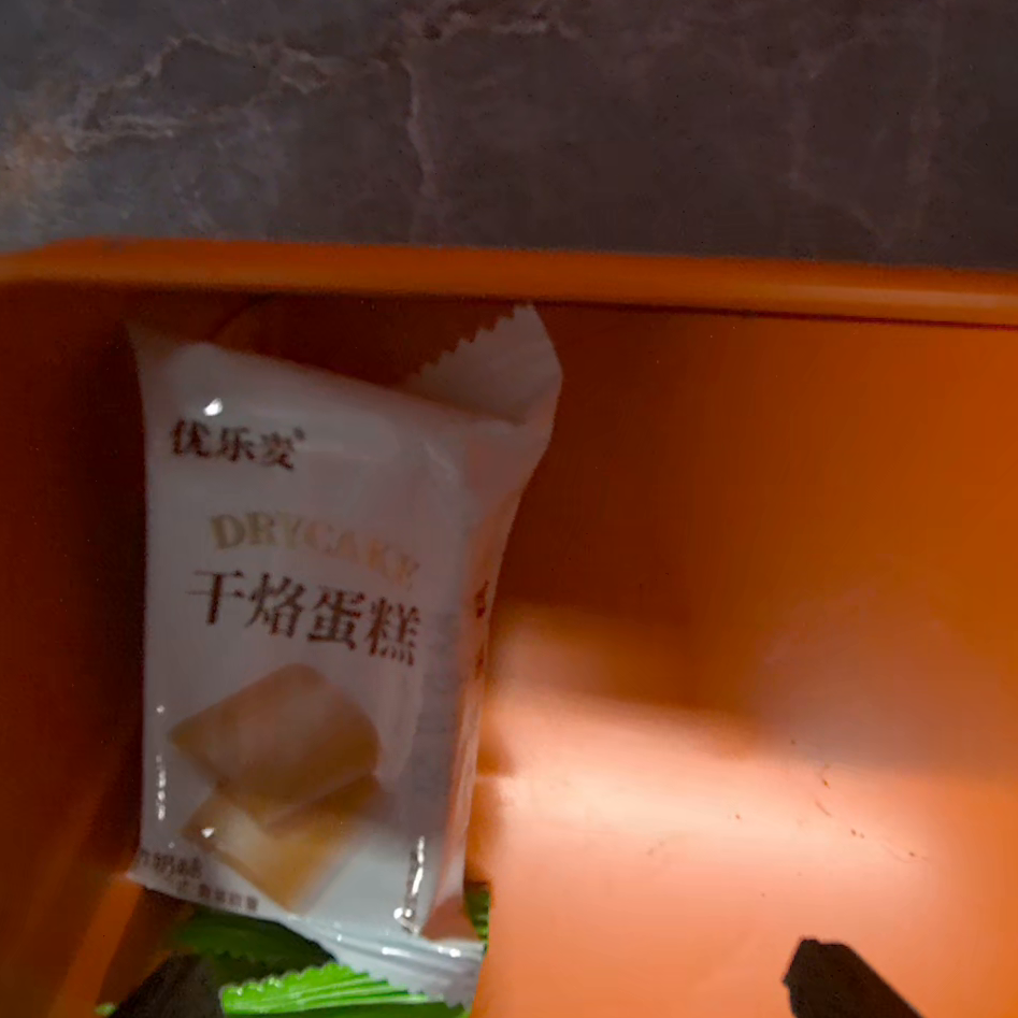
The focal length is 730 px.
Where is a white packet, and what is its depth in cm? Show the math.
Location: (332, 491)
Edges: (345, 378), (346, 962)
Size in the image = √((346 - 345)² + (962 - 378)²) = 584 px
Real size ≈ 7.6 cm
Depth = focal length × real size / size in the image = 730 × 7.6 / 584 = 9.5 cm
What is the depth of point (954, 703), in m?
0.115
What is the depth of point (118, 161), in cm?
11.1
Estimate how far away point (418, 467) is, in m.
0.085
